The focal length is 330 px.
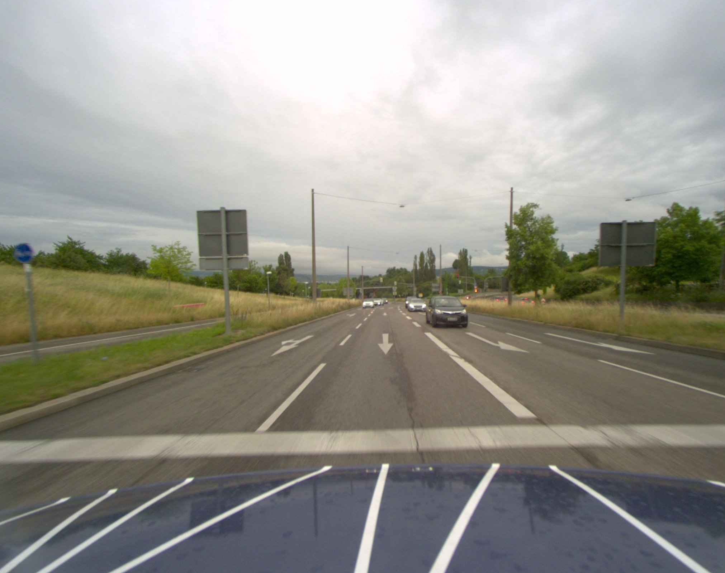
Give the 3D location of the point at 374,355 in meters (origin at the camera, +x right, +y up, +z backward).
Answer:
(0.38, -1.97, -9.17)

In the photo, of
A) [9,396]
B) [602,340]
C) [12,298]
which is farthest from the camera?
[12,298]

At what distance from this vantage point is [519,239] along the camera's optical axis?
78.0 feet

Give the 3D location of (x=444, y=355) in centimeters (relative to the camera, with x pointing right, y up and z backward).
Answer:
(235, -195, -901)

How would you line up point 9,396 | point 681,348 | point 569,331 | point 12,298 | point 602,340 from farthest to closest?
1. point 12,298
2. point 569,331
3. point 602,340
4. point 681,348
5. point 9,396

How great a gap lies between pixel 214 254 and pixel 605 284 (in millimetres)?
55958

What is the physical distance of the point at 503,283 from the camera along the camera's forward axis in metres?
31.1

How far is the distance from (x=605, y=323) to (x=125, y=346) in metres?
17.4

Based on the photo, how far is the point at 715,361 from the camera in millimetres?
7495

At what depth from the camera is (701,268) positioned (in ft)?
102

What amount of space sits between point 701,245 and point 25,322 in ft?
165

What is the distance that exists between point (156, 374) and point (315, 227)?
1019 inches

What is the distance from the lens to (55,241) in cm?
6570

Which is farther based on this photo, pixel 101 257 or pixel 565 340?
pixel 101 257

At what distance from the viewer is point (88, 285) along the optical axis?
24.0 metres

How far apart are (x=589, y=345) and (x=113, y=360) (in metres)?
14.5

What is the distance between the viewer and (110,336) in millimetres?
14113

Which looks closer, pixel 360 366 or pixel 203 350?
pixel 360 366

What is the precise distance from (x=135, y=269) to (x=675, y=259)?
9599 centimetres

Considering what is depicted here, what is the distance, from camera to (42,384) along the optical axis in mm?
6519

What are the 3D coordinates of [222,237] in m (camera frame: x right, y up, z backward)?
(-5.29, 1.85, -13.12)

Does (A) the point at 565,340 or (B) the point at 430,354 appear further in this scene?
(A) the point at 565,340

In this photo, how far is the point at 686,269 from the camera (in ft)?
105
